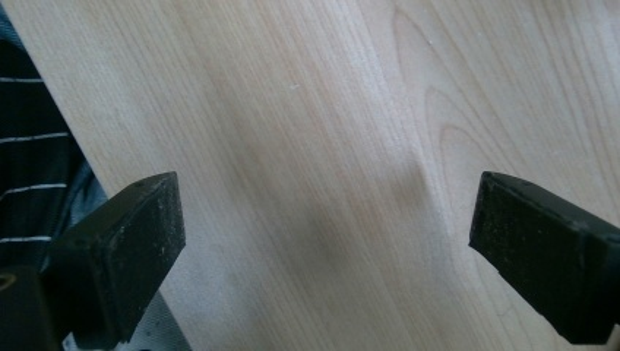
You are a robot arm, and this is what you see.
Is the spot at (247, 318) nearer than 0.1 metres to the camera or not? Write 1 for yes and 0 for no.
0

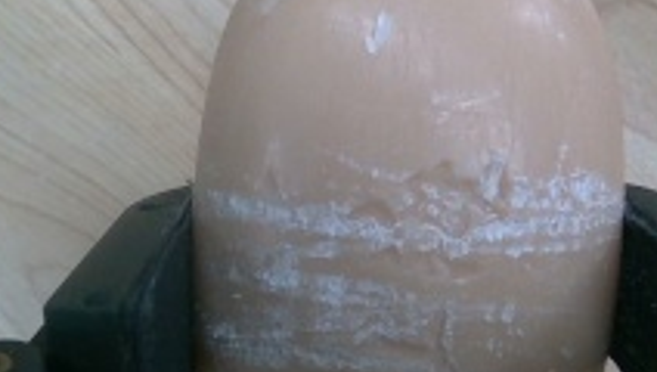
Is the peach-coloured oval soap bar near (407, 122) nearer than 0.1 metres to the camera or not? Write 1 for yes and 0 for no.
1

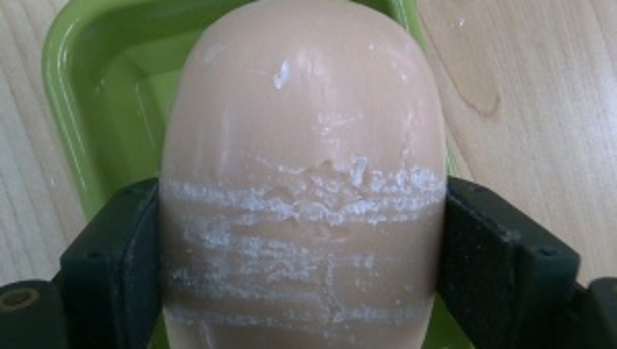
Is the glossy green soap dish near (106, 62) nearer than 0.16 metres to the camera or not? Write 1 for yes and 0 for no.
1

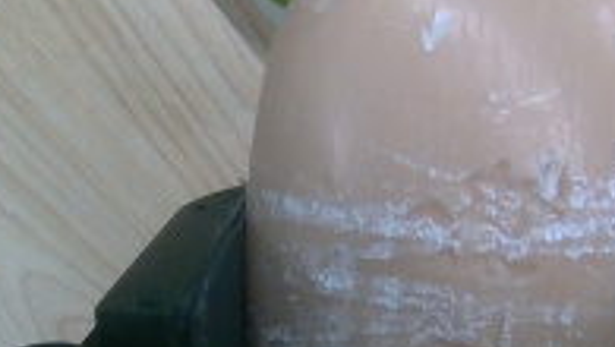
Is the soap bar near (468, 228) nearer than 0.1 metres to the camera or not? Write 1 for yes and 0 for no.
1

